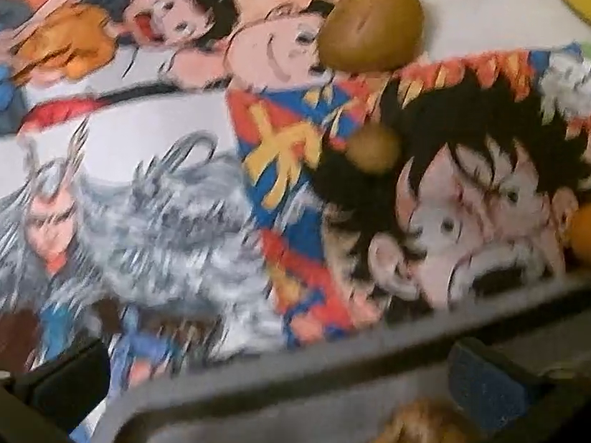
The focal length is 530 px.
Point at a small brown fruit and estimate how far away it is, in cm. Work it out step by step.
Position in the image: (373, 148)
Opposite edges: (355, 131), (392, 168)
Size in pixels = √((392 - 355)² + (168 - 131)²) = 52 px
Real size ≈ 2.8 cm
Distance = focal length × real size / size in pixels = 530 × 2.8 / 52 = 28.5 cm
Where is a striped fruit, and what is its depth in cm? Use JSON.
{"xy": [418, 442], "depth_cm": 18.9}
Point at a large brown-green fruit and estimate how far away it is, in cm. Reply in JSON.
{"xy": [371, 28], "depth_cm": 28.8}
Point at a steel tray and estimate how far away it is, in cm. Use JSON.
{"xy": [346, 356], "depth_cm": 23.5}
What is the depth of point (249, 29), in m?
0.34
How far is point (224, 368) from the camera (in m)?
0.23
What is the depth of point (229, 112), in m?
0.30
